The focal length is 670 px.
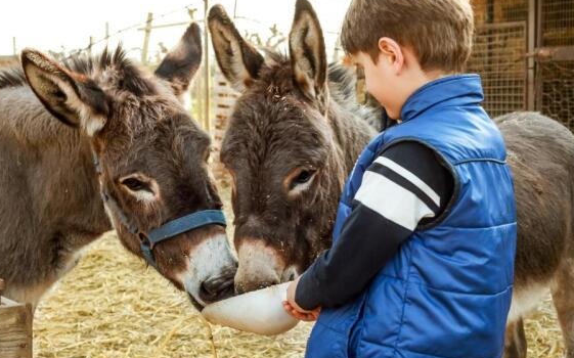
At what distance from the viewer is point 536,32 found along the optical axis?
7.88 meters

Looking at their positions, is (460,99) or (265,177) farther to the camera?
(265,177)

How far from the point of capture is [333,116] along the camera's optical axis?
273 centimetres

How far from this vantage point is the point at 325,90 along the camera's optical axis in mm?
2624

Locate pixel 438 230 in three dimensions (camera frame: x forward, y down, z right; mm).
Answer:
(1504, 115, 336)

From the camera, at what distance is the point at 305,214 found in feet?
7.70

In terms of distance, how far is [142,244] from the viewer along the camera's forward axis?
267 cm

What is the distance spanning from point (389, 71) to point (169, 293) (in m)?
4.53

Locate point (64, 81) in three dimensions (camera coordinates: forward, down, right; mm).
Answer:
(2544, -372, -844)

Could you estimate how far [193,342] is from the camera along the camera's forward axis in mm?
4651

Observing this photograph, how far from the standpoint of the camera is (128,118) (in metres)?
2.66

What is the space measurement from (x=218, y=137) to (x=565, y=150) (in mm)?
8627

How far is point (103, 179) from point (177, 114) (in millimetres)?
395

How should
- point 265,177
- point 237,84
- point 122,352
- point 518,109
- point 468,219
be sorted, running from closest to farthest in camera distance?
point 468,219 → point 265,177 → point 237,84 → point 122,352 → point 518,109

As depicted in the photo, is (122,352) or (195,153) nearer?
(195,153)

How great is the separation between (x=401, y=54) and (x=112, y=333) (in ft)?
12.7

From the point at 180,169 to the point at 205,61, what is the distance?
20.0ft

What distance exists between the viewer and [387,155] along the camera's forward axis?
1.51 metres

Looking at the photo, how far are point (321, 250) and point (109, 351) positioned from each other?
2.58m

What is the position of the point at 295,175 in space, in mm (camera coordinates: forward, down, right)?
(2325, -12, 28)

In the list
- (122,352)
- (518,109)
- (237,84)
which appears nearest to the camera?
(237,84)

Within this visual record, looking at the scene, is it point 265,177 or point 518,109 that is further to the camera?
point 518,109

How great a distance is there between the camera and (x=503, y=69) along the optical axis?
8.54 m
